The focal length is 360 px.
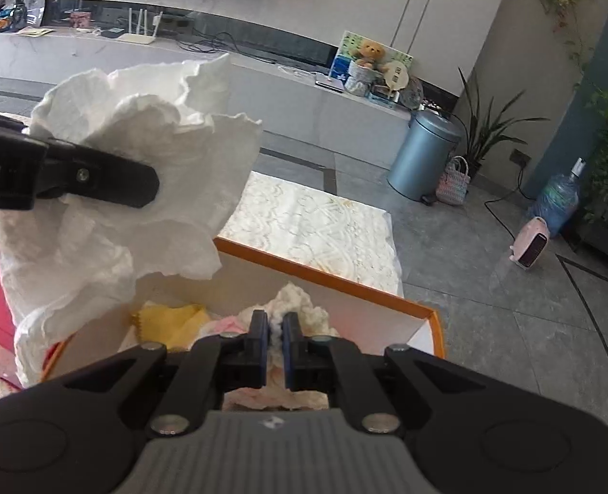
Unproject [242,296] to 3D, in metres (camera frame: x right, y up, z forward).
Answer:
(-0.063, -0.050, 0.361)

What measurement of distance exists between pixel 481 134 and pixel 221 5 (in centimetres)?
158.8

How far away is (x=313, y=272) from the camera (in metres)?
0.332

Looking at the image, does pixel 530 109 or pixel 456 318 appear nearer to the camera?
pixel 456 318

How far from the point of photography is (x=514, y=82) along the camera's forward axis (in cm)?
173.1

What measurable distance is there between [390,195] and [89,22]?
2025 millimetres

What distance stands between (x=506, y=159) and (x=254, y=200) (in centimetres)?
211.7

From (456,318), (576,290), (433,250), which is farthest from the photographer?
(576,290)

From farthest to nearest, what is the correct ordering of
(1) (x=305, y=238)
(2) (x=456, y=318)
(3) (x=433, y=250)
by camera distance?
(3) (x=433, y=250) → (2) (x=456, y=318) → (1) (x=305, y=238)

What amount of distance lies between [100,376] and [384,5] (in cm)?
201.0

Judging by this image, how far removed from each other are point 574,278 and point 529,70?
4.264 ft

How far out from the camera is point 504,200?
7.224ft

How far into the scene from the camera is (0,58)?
1.390 meters

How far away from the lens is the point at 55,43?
1.399 meters

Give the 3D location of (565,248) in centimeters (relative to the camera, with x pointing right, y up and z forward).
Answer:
(185.8, -2.3, 205.4)

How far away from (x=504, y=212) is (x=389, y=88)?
3.551 ft

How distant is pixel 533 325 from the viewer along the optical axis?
129.9cm

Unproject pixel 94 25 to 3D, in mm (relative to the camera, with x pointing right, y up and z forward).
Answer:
(-1230, 1328, 1569)

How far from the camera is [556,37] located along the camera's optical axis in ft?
4.873

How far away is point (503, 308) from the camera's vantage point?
1321 mm

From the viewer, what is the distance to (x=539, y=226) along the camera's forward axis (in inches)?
59.69

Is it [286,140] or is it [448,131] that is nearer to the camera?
[448,131]

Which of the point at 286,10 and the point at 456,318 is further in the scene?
the point at 286,10
